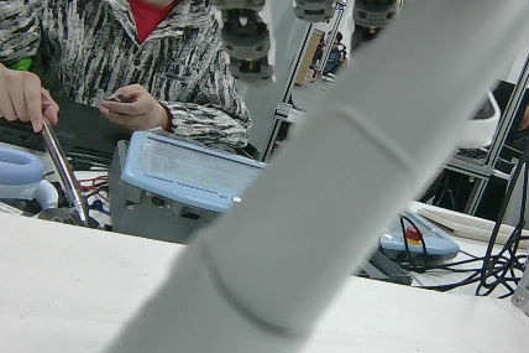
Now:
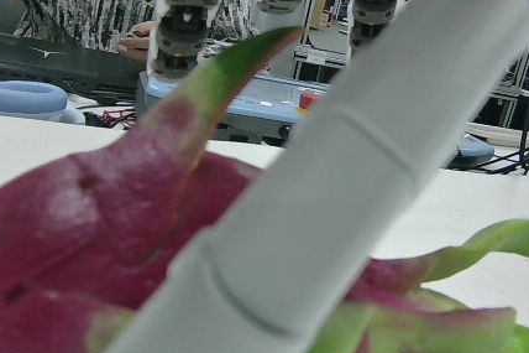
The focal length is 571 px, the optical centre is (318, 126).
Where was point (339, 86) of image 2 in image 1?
on the gripper
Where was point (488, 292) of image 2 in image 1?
out of view
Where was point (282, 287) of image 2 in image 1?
moved
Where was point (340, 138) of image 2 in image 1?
moved
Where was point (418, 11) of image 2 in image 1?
on the gripper
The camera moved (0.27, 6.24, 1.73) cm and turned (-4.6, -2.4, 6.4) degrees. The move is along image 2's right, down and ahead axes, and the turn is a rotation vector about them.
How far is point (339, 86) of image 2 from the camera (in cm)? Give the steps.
Match in image 1: it moves with the camera, so can't triangulate
Depth: about 7.4 cm
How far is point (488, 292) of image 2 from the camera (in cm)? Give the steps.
Match in image 1: out of view, so can't triangulate
Depth: about 34.1 cm
